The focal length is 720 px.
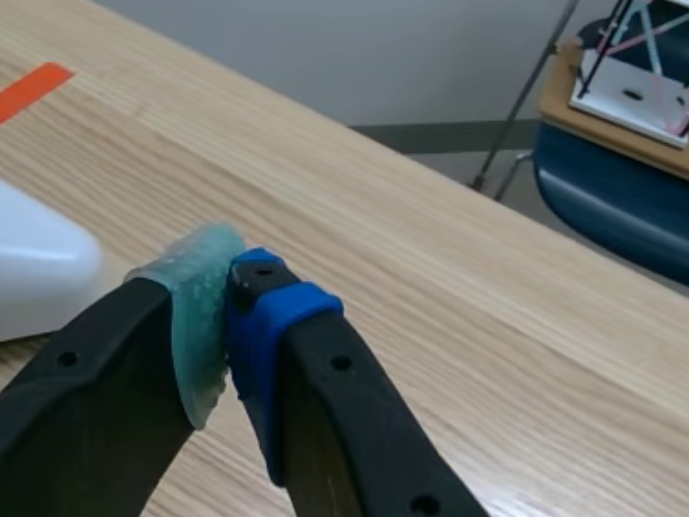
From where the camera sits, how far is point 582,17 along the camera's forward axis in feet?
3.956

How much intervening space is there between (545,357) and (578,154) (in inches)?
25.54

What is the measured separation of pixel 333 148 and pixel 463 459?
191 millimetres

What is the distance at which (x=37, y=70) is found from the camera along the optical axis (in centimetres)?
40.9

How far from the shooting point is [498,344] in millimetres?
341

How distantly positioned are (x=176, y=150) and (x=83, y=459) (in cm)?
32.1

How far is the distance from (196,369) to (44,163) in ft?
0.953

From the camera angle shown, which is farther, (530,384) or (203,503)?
(530,384)

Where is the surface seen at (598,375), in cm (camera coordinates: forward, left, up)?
(33.9, -11.7, -5.4)

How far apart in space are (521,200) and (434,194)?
89.0 centimetres

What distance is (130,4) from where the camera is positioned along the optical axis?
117.3 cm

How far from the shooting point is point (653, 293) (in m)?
0.379

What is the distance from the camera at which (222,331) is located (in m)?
0.122

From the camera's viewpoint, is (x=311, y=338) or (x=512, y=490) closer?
(x=311, y=338)

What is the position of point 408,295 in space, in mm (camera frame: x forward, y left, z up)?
(350, -30, -18)

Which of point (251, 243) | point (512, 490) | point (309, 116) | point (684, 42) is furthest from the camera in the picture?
point (684, 42)

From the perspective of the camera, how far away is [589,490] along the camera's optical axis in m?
0.301

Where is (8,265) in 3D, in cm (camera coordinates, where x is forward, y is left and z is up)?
(26.6, 12.9, -0.3)

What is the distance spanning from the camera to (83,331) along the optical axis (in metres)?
0.094

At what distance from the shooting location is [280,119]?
419 millimetres

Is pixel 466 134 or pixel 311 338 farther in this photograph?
pixel 466 134

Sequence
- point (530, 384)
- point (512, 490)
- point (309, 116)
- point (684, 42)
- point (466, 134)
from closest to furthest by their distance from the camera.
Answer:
1. point (512, 490)
2. point (530, 384)
3. point (309, 116)
4. point (684, 42)
5. point (466, 134)

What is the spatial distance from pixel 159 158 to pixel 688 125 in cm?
79.0
